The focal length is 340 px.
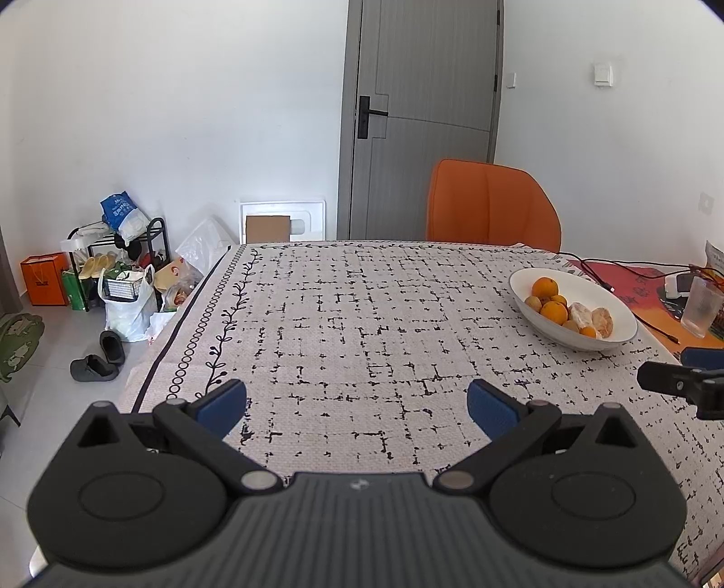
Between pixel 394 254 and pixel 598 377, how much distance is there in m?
0.381

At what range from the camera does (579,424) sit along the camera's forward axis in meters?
0.077

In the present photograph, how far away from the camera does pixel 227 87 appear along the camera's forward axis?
1375 mm

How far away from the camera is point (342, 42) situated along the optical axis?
133.6 centimetres

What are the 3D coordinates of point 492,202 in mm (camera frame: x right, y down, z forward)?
(396, -300, 923)

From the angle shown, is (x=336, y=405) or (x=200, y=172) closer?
(x=336, y=405)

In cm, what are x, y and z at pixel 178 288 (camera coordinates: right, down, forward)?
(-93.8, -7.8, 157.5)

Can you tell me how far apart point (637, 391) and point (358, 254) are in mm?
467

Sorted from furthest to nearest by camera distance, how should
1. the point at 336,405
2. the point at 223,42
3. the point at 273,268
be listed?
the point at 223,42, the point at 273,268, the point at 336,405

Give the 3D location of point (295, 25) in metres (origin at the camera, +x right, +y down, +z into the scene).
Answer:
(-0.325, -1.411, 1.256)

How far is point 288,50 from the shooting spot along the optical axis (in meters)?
1.326

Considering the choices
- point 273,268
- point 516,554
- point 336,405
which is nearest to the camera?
point 516,554

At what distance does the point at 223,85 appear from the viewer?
4.477 ft

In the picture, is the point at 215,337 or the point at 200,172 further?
the point at 200,172

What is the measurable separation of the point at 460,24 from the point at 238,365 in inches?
78.41

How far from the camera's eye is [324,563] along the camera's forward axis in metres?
0.039

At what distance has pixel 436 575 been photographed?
1.45 inches

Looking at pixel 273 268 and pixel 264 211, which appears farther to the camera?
pixel 264 211

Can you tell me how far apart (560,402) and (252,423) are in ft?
0.915

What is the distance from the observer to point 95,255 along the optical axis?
1.550 metres

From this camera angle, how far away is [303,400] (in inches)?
10.73

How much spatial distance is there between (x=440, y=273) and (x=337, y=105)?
139.9 centimetres

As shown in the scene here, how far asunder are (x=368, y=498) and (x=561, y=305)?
1.354 ft
